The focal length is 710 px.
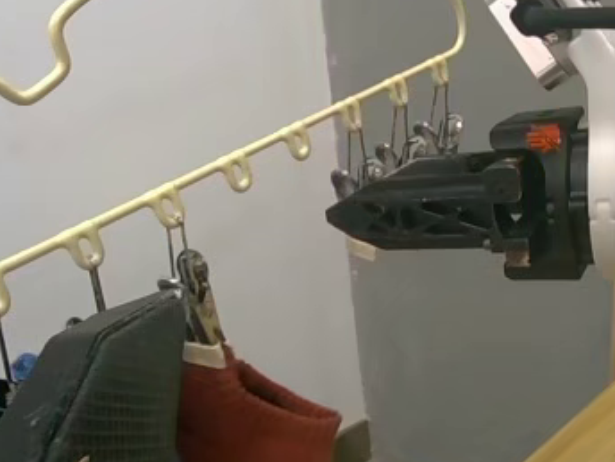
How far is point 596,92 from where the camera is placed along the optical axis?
0.748 feet

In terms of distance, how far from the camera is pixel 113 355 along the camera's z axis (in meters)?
0.080

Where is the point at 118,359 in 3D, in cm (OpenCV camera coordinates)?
(-2.1, 1.5, 8.1)

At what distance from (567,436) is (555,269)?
0.313 m

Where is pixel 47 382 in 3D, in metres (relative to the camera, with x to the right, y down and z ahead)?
(-0.027, 0.016, 0.076)

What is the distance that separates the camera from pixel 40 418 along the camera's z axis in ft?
0.230

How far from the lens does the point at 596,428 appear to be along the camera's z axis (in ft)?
1.664

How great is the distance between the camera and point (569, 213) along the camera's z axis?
235 mm

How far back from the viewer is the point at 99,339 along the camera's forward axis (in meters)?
0.082

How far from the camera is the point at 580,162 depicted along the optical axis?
9.19 inches

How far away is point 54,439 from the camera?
0.222 feet

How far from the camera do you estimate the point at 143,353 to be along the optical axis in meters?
0.088

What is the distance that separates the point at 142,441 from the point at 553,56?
0.197 metres

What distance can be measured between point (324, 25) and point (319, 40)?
45 mm

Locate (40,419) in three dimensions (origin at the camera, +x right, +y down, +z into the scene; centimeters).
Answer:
(-2.6, 1.8, 7.0)
